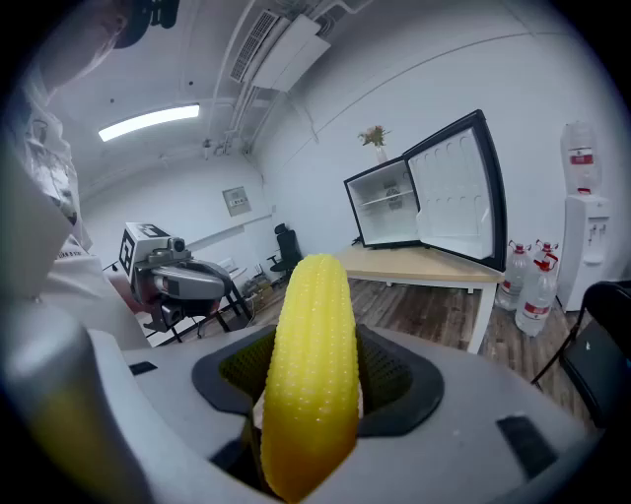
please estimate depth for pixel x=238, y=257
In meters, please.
2.695 meters
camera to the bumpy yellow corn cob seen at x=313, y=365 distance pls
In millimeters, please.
68 millimeters
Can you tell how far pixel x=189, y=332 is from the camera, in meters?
2.017 meters
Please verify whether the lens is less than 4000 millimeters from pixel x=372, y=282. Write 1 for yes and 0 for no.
1
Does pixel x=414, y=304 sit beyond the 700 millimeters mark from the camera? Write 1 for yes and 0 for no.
1
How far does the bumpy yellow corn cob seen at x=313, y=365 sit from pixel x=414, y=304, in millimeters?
1590 millimeters
